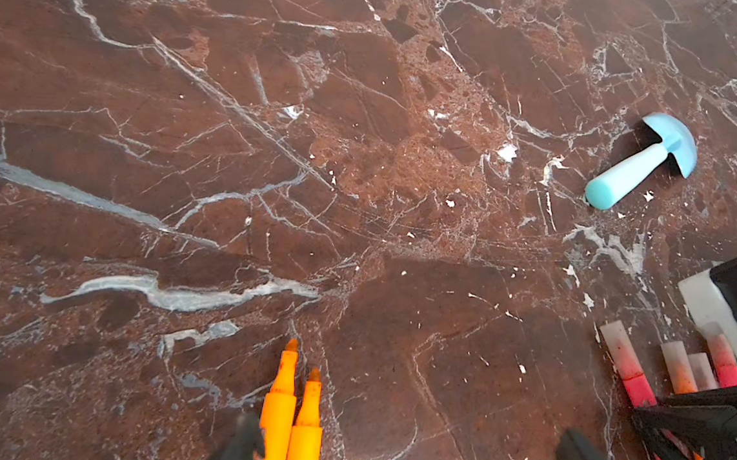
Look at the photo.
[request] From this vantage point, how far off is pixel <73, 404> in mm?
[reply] Around 204 millimeters
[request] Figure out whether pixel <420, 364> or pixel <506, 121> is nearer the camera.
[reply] Pixel <420, 364>
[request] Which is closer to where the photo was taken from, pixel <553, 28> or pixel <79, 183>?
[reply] Pixel <79, 183>
